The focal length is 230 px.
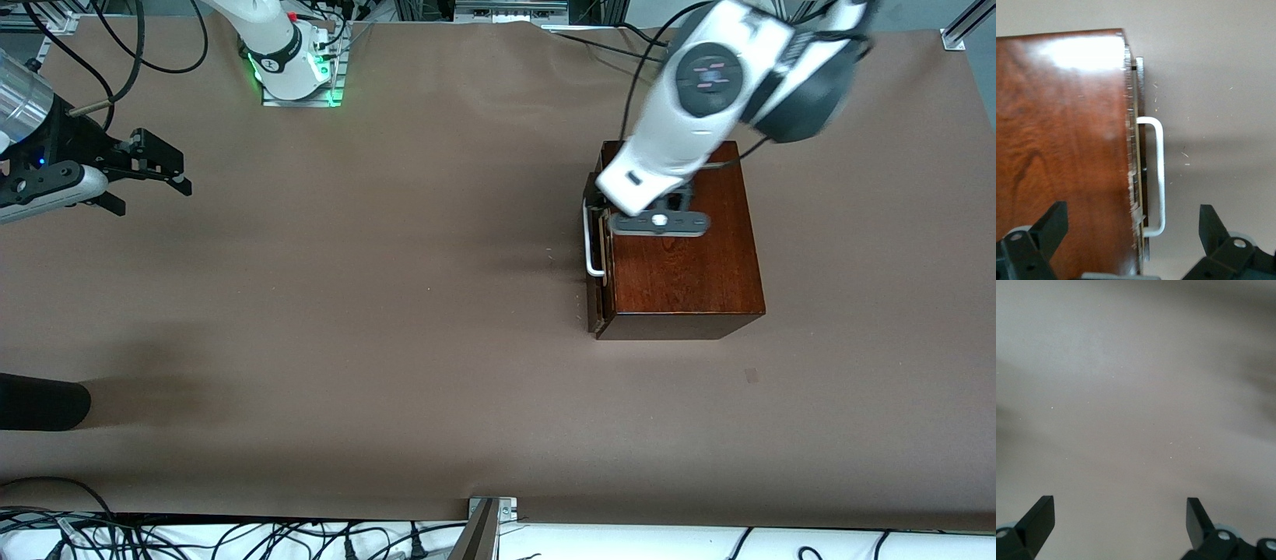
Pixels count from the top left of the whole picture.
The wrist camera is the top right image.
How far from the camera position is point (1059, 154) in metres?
0.237

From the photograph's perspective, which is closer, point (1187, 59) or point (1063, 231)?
point (1063, 231)

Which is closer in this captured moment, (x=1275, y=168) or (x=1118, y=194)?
(x=1118, y=194)

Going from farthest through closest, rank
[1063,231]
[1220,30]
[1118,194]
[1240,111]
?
1. [1240,111]
2. [1220,30]
3. [1118,194]
4. [1063,231]

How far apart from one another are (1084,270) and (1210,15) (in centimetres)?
43.7

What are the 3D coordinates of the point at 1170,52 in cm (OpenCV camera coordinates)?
(6.1, -15.8, 40.8)

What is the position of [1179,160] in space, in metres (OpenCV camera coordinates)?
(0.084, 0.041, 0.446)

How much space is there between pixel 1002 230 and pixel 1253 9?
504mm

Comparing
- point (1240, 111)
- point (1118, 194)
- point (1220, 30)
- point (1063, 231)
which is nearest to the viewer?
point (1063, 231)

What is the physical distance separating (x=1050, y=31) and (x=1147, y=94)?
21.2 cm

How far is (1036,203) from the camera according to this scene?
9.86 inches

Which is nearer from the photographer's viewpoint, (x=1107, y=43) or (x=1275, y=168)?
(x=1107, y=43)

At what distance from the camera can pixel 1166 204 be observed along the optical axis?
466 mm

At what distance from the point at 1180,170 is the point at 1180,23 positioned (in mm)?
270

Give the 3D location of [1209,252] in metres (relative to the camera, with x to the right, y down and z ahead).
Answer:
(0.041, 0.063, 0.125)

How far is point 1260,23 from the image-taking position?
39.3 centimetres

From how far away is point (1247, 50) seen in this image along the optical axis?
1.320 ft

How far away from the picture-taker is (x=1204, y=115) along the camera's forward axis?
0.427 metres

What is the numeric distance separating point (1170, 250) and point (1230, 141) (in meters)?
0.265

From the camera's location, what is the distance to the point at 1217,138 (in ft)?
1.429

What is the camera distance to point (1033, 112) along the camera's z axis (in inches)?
9.04

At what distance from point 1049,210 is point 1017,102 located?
13.9 cm

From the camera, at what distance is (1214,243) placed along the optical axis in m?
0.117
